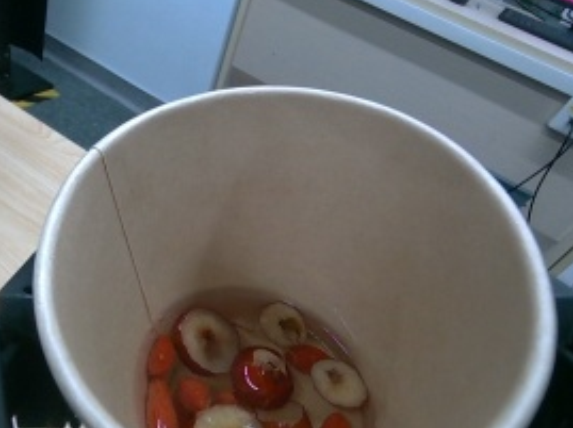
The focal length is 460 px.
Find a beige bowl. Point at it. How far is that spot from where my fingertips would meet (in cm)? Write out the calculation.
Where the fingertips would meet: at (258, 244), depth ≈ 11.2 cm
Beige bowl: at (284, 192), depth ≈ 12.0 cm
Forward = object depth − fingertip depth = 12.0 − 11.2 = 0.8 cm
Right of the fingertips ≈ 0.7 cm
Down from the fingertips ≈ -1.3 cm
Straight-line distance = √(forward² + right² + down²) = √(0.8² + 0.7² + (-1.3)²) = 1.7 cm
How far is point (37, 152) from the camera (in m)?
0.512
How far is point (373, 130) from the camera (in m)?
0.096
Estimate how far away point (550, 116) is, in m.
1.152
